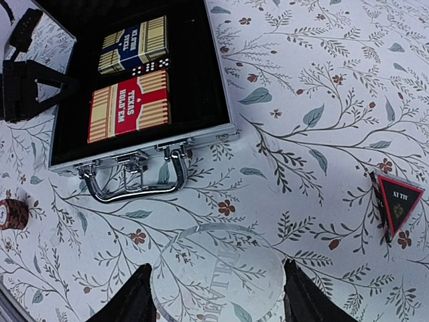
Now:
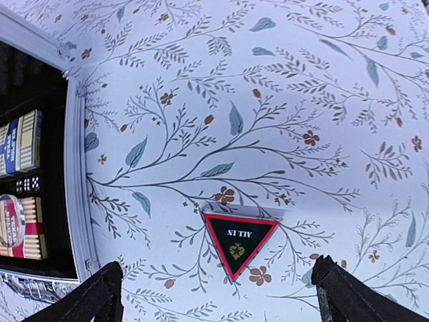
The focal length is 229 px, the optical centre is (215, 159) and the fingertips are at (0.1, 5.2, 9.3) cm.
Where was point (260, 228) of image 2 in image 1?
[413, 194]
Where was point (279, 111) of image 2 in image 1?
[415, 112]
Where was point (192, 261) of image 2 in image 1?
[359, 221]
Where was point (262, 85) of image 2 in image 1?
[403, 91]
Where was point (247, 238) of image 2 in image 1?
[405, 200]
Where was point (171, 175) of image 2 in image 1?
[346, 141]
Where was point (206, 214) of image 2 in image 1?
[380, 175]
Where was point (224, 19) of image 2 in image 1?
[370, 35]
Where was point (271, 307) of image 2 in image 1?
[407, 271]
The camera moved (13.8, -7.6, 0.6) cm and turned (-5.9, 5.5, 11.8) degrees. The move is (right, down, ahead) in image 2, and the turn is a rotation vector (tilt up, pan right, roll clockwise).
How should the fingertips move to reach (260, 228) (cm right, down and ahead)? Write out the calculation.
In image 1: (413, 194)
Lens distortion: too large to triangulate
Depth ≈ 17.1 cm
Right of the camera ≈ 3.5 cm
Down from the camera ≈ 5.4 cm
From the fingertips = (right, down, depth) - fingertips = (3.5, 5.4, 17.1) - (0.1, 5.2, 9.3) = (3.4, 0.2, 7.8) cm
Would closing now pinch that exact spot? no
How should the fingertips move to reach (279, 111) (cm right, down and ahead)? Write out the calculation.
In image 1: (415, 112)
Lens distortion: too large to triangulate
Depth ≈ 19.7 cm
Right of the camera ≈ 5.7 cm
Down from the camera ≈ -4.4 cm
From the fingertips = (right, down, depth) - fingertips = (5.7, -4.4, 19.7) - (0.1, 5.2, 9.3) = (5.6, -9.6, 10.4) cm
Would closing now pinch that exact spot? no
